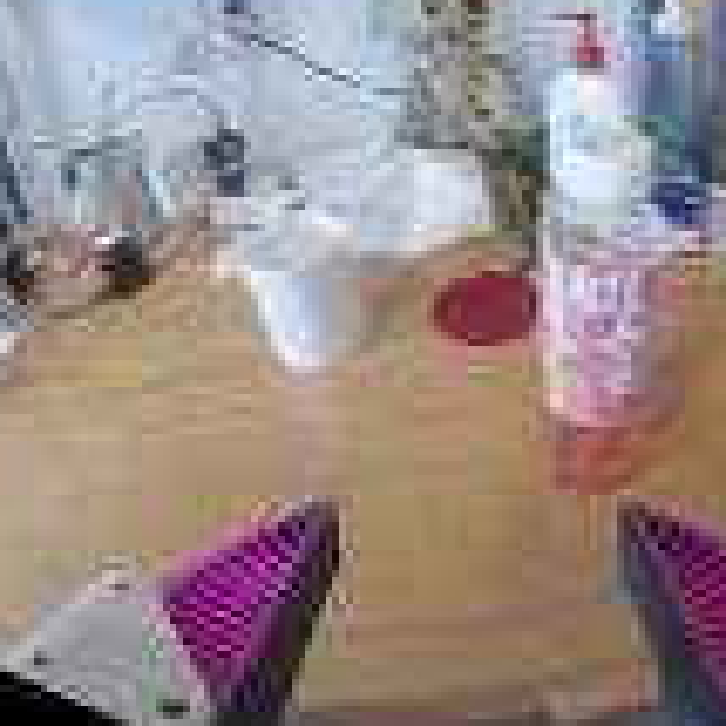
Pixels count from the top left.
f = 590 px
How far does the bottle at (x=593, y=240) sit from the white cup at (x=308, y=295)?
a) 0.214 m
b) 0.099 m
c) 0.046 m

a) 0.214 m

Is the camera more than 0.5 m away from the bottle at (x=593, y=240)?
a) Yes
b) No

b) No

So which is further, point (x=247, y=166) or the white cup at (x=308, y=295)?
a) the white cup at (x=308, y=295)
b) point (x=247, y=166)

b) point (x=247, y=166)

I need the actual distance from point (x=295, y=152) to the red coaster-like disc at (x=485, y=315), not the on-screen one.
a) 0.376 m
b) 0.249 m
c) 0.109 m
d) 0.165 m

a) 0.376 m

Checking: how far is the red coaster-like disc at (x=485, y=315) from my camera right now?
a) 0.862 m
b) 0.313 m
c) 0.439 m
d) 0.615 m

c) 0.439 m

